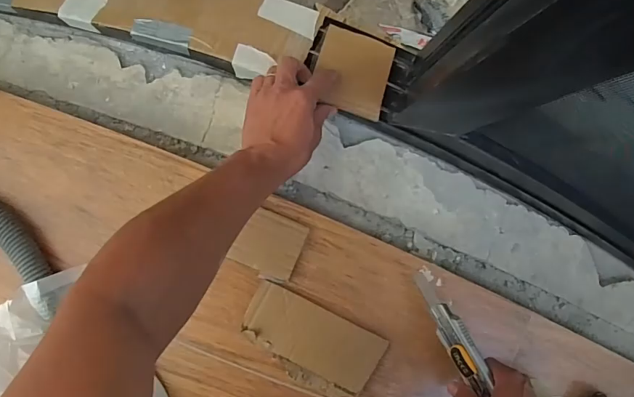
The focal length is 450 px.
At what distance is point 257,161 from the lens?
40.9 centimetres

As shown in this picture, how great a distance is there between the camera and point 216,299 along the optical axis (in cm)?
49.1

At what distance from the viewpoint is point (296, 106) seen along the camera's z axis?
1.430 feet

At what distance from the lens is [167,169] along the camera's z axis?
19.12 inches

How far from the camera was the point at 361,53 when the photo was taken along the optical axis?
1.687 feet

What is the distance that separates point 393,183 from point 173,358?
0.346 m

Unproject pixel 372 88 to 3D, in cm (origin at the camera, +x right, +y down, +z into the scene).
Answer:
(6.5, -13.1, 51.4)

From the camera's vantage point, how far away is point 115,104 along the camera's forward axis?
0.535 meters

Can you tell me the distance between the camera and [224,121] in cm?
54.6

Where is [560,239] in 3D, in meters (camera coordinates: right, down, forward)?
(0.354, 0.048, 0.580)

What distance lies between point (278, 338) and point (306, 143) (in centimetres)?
22.1

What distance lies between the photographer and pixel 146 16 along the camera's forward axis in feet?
1.623

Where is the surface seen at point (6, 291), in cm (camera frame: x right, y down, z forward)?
(-41.6, 10.8, 48.3)

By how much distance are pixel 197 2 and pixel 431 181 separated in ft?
1.223

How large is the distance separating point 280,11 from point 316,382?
445 mm

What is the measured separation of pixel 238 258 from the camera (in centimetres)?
49.3
